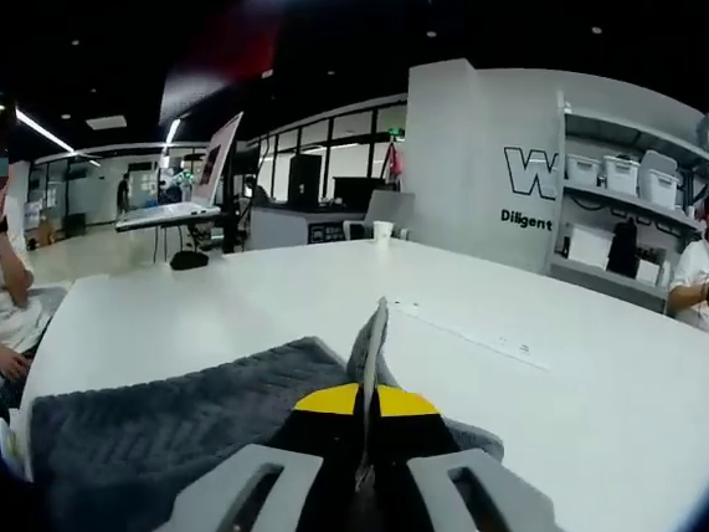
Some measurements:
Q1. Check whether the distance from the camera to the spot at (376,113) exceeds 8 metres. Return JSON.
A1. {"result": false}

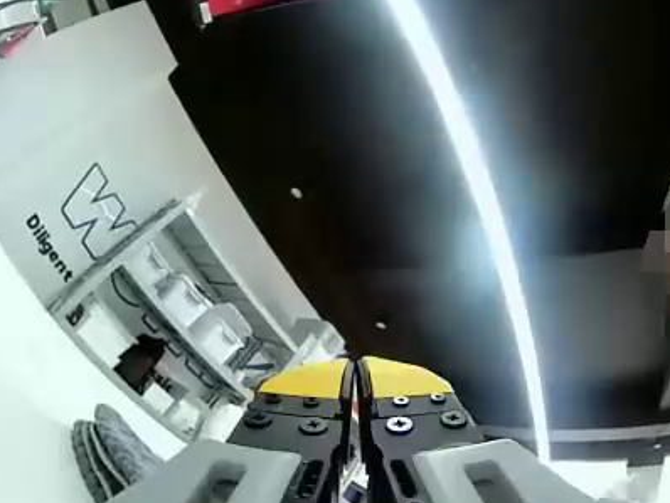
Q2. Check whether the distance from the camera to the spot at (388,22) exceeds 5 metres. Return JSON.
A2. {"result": false}

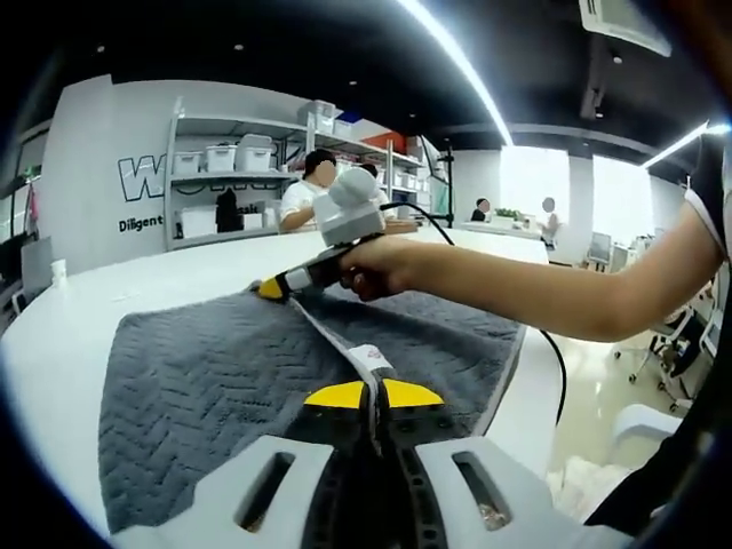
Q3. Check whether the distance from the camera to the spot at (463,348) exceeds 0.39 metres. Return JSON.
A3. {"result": false}

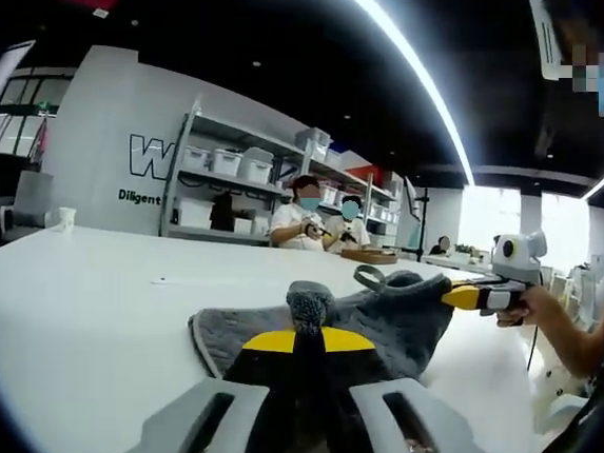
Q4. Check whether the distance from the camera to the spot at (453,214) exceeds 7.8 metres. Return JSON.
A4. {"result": false}

